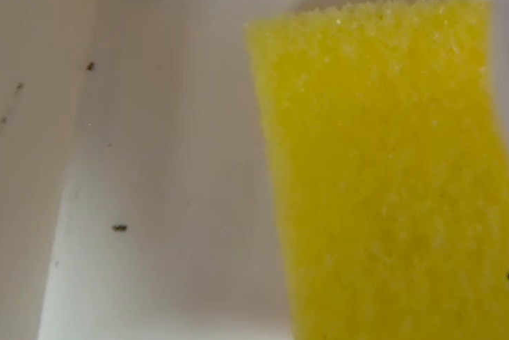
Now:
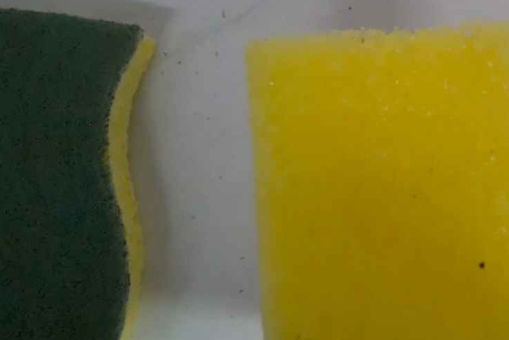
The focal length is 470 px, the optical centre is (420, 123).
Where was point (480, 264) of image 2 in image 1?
moved
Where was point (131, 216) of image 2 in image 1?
out of view
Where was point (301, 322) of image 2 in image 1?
moved
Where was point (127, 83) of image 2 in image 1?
out of view
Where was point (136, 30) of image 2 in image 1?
out of view
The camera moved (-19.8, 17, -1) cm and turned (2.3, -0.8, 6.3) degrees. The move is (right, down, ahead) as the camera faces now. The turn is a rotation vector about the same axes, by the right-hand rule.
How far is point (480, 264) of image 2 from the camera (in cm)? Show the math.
In image 1: it moved, so can't triangulate
Depth ≈ 9.8 cm
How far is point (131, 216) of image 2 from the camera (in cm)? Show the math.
In image 1: out of view, so can't triangulate
Depth ≈ 16.5 cm
